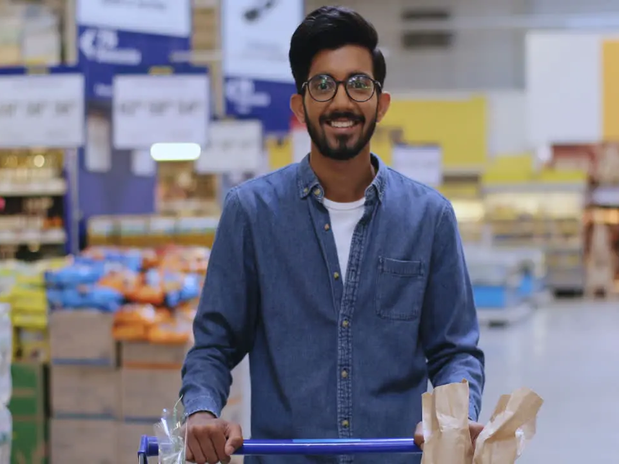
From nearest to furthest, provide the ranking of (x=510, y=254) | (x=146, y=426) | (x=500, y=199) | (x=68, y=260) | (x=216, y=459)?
(x=216, y=459) → (x=146, y=426) → (x=68, y=260) → (x=510, y=254) → (x=500, y=199)

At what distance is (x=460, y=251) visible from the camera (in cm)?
225

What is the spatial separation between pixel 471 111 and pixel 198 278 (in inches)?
545

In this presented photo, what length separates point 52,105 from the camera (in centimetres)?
799

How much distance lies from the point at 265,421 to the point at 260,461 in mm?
81

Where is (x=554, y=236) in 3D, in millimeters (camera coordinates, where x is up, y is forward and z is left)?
(-88, 23144, -5155)

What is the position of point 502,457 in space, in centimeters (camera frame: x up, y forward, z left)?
(-37, 179, -31)

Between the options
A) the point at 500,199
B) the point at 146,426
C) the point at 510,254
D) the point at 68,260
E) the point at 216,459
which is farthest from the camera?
the point at 500,199

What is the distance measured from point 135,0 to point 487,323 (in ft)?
30.8

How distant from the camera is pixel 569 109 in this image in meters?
12.8

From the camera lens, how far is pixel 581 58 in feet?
41.7

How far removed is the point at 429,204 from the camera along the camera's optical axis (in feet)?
7.33

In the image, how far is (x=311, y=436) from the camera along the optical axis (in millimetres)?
2143

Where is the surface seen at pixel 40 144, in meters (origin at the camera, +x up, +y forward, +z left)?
(0.63, 8.05, 1.95)

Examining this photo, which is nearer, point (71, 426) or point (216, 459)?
point (216, 459)

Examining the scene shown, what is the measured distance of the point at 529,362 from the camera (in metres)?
11.6

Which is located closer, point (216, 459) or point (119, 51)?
point (216, 459)

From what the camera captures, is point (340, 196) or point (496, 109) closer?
point (340, 196)

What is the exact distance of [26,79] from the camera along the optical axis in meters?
8.06

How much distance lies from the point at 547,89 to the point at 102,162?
5277 millimetres

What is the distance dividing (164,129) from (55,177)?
8.51 ft

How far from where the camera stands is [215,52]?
455 inches

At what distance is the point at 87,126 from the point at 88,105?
0.20 m
